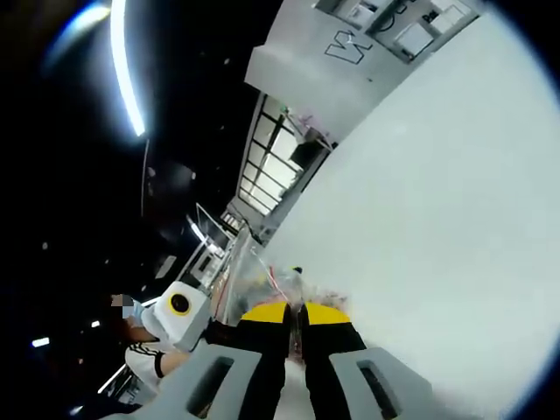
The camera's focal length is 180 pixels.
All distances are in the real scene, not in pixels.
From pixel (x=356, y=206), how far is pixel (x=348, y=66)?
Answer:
2.50 m
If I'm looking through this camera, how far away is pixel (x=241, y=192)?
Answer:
5.63 m
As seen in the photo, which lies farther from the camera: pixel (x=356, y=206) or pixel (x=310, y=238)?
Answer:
Pixel (x=310, y=238)
